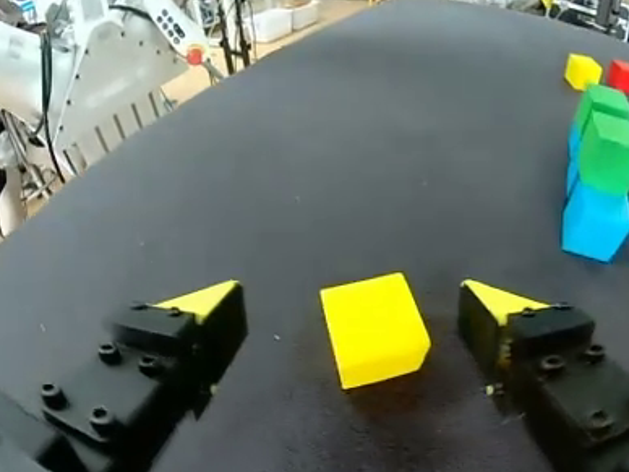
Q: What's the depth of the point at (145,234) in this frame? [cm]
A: Roughly 19 centimeters.
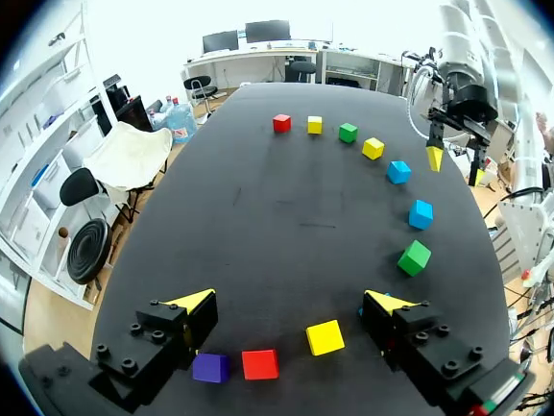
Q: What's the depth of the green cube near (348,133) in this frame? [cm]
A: Roughly 39 centimeters.
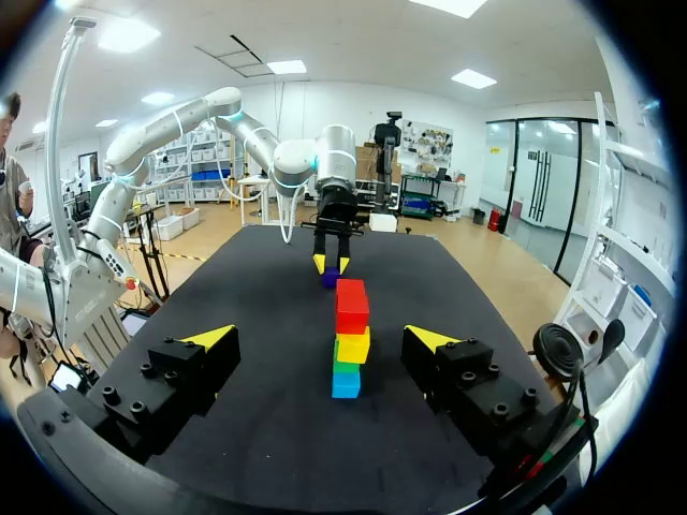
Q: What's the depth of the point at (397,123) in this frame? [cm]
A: Roughly 389 centimeters.
